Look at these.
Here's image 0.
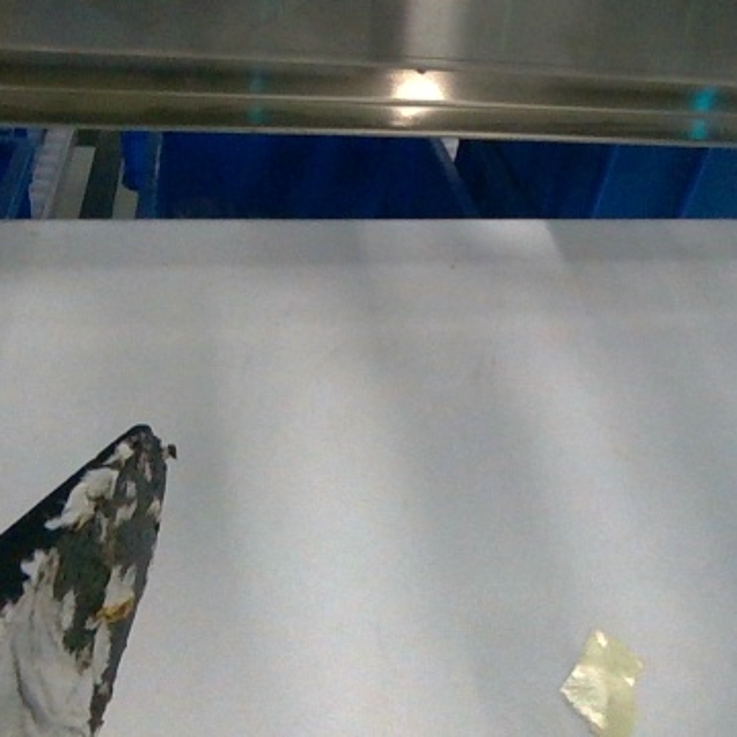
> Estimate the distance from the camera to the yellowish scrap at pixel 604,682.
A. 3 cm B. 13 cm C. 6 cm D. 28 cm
D.
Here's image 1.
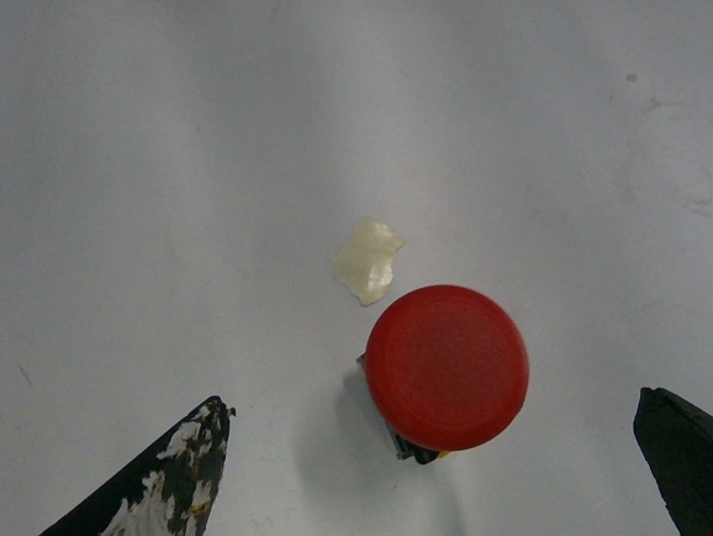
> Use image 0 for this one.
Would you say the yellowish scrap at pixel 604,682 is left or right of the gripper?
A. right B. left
A.
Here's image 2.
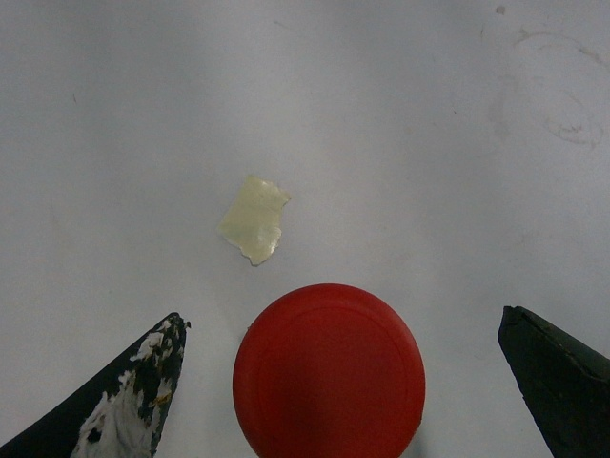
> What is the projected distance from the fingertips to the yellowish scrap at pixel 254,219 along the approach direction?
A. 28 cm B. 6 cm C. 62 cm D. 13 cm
B.
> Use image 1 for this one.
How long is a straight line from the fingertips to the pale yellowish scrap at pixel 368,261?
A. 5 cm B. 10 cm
B.
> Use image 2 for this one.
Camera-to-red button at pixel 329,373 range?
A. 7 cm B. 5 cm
A.
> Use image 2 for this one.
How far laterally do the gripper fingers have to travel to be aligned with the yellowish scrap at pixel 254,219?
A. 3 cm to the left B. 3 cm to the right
A.
